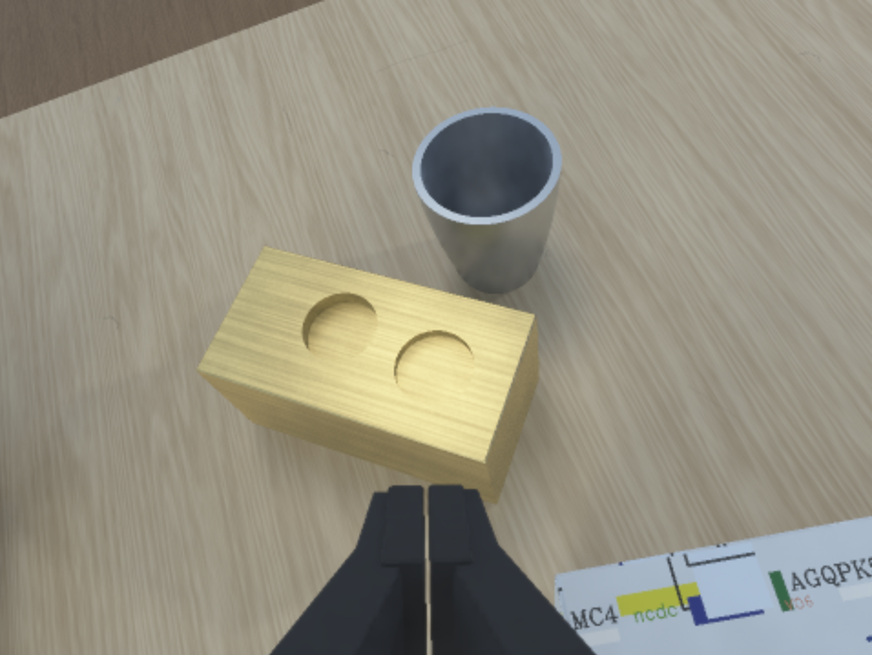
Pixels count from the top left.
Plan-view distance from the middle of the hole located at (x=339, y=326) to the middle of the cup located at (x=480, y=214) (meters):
0.07
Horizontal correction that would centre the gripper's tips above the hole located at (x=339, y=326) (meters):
0.07
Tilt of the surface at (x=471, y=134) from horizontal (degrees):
86
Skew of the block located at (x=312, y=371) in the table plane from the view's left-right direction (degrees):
21
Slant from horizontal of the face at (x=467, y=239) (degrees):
85
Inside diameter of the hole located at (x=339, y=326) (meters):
0.02
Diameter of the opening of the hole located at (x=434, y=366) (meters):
0.02
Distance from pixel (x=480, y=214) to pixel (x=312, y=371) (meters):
0.10
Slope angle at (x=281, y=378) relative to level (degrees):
0
